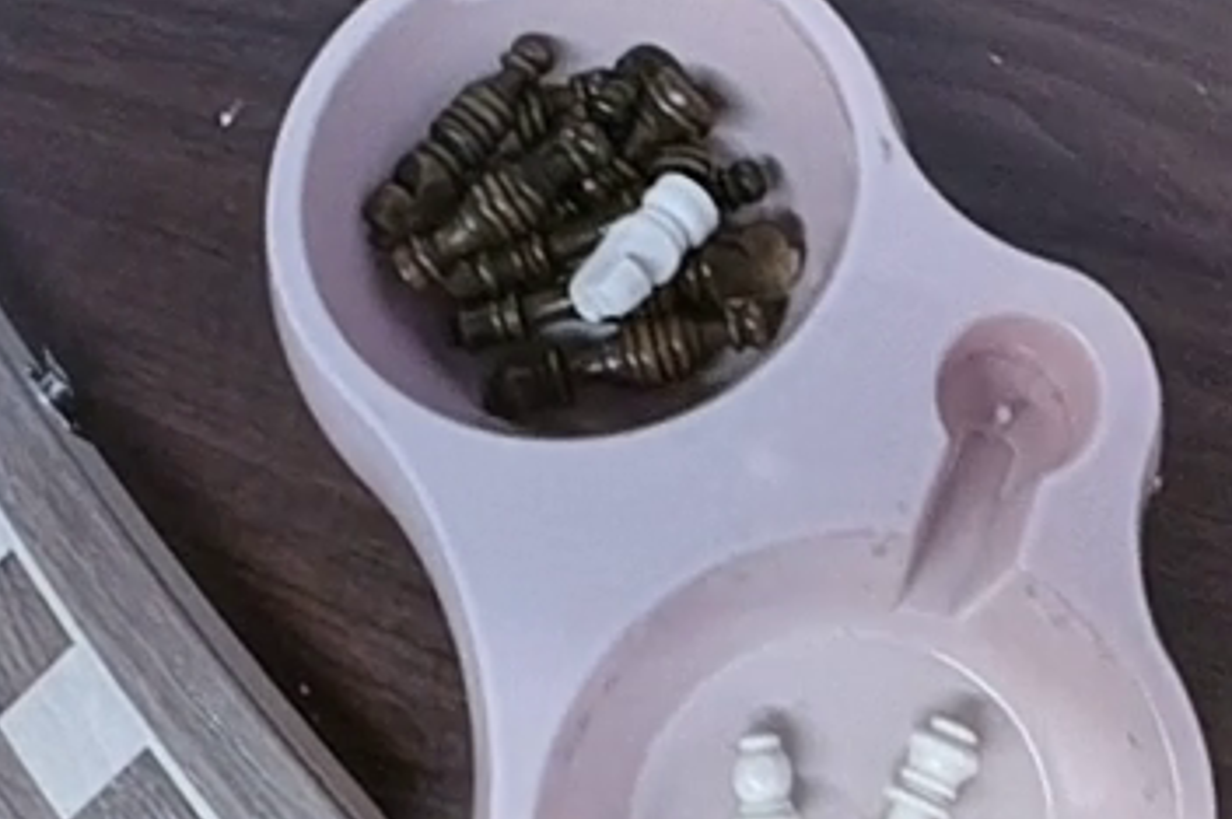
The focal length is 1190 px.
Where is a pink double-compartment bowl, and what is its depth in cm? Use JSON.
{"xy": [876, 537], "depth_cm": 22.0}
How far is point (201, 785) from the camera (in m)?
0.238
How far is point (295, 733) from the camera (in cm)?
24.8
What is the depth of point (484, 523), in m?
0.225
